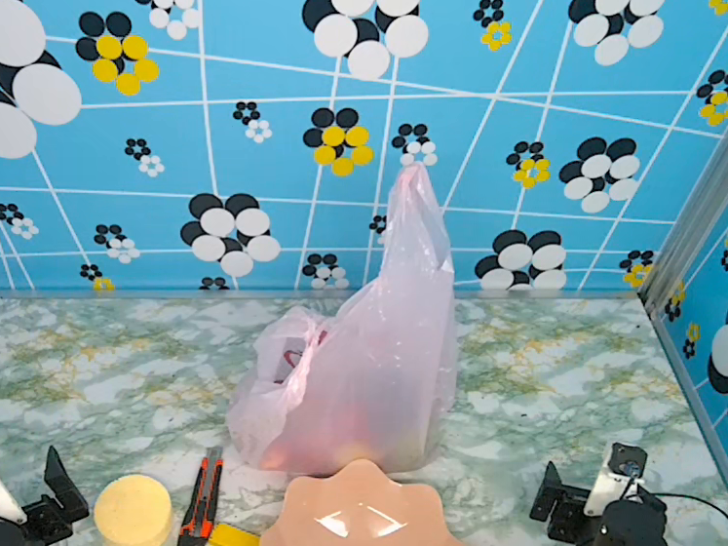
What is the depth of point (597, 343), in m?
1.16
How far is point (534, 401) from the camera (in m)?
1.09
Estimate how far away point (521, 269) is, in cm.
123.5
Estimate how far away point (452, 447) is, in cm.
104.1
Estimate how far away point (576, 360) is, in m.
1.14
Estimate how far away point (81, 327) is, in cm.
118.9
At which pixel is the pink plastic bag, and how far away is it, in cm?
(363, 381), 90.1 cm
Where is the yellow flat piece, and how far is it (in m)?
(231, 540), 0.938 m
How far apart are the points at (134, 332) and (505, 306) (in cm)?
62.8
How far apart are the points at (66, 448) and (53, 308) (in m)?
0.29
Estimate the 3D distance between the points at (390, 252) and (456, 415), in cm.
33.8
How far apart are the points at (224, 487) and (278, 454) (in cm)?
9.7
